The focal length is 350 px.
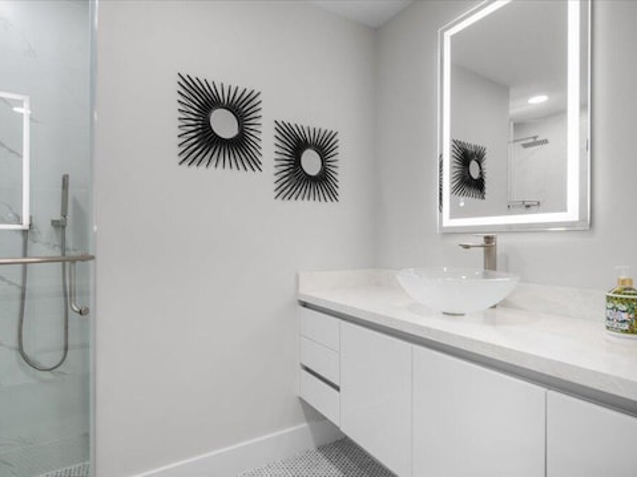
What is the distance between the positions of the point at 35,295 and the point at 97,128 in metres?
0.67

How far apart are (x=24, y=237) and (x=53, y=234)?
86 mm

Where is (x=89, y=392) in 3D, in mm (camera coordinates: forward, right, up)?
(1314, -897, -603)

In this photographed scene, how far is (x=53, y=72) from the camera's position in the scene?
121 cm

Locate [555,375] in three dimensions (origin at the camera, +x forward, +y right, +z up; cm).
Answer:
(83, 53, -31)

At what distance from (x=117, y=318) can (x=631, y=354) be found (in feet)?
5.32

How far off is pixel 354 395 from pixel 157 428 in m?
0.85

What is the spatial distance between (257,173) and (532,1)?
4.37 ft

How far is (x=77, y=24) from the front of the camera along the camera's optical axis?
1.26 meters

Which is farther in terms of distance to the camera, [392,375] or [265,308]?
[265,308]

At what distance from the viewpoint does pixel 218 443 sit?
5.25 feet

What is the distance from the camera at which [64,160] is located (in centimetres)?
123

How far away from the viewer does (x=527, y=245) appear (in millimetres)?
1462

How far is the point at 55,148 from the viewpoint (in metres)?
1.21

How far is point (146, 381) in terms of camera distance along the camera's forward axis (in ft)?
4.70

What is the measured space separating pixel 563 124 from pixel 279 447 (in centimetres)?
187

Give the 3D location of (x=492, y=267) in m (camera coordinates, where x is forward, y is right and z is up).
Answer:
(1.49, 0.70, -0.12)

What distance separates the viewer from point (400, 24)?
202 centimetres

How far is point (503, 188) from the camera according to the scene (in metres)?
1.57

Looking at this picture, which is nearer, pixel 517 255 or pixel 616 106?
pixel 616 106

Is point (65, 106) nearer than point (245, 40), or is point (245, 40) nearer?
point (65, 106)

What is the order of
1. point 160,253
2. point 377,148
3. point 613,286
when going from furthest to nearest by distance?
point 377,148 → point 160,253 → point 613,286

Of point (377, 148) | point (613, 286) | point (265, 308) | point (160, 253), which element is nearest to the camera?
point (613, 286)
